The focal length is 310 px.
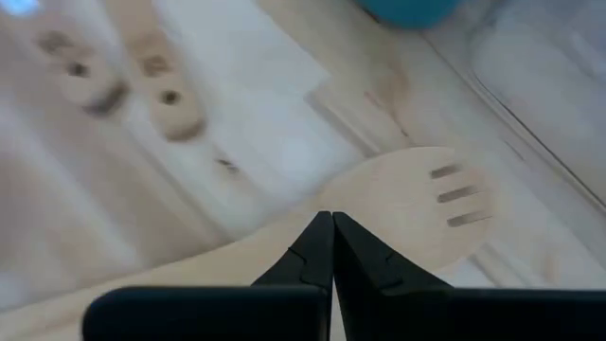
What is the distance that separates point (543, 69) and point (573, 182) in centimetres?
6.8

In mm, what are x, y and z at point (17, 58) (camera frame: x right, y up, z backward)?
(-145, 58, -155)

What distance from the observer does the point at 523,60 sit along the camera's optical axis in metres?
0.181

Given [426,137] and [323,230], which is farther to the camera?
[426,137]

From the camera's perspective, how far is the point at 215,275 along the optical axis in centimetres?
14.0

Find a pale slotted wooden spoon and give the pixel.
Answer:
(427, 205)

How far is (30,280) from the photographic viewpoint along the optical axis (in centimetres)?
13.6

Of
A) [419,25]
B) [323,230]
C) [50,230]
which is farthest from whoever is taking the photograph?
[419,25]

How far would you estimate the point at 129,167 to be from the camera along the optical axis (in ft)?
0.491

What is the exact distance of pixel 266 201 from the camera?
0.501ft

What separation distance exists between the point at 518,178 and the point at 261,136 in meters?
0.142

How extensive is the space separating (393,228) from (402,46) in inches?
4.10

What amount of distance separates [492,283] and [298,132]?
0.415 feet

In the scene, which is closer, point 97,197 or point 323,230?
point 323,230

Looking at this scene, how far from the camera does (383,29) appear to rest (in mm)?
177

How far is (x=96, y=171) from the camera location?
148 mm

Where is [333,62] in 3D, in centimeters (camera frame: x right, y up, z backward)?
(1.7, 6.1, -17.0)

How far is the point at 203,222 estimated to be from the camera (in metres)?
0.148
